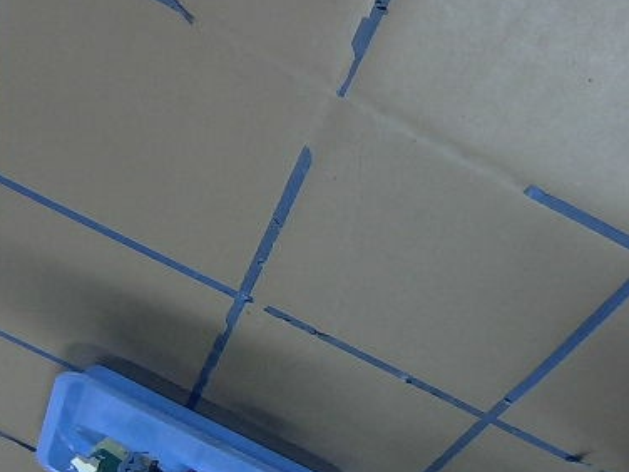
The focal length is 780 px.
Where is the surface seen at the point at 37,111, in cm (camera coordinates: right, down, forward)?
(-20.6, -9.3, 59.2)

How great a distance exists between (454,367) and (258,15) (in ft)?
1.086

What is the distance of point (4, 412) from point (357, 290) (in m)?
0.563

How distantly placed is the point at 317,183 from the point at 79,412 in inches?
19.59

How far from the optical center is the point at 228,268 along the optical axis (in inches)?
25.46

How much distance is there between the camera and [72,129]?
0.593m

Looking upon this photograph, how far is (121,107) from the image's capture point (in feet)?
1.843

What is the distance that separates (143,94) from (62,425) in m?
0.501

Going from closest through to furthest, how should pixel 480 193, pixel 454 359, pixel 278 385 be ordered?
pixel 480 193
pixel 454 359
pixel 278 385

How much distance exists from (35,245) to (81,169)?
125 millimetres

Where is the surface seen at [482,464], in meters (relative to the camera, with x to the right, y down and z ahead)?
(0.157, 0.213, 0.725)

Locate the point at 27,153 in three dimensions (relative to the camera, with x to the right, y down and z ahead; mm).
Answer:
(-225, -66, 627)

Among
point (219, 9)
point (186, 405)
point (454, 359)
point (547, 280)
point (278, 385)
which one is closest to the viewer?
point (219, 9)

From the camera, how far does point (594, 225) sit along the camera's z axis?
49.8 centimetres

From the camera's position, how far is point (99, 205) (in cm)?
64.3

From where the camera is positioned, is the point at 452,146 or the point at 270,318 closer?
the point at 452,146

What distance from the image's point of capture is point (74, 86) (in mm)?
562

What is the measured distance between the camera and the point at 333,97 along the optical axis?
49.6cm

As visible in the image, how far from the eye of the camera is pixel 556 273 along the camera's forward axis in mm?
537

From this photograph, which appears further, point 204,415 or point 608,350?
point 204,415

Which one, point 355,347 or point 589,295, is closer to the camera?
point 589,295

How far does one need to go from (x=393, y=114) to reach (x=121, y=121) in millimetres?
206

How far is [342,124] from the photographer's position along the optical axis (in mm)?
509
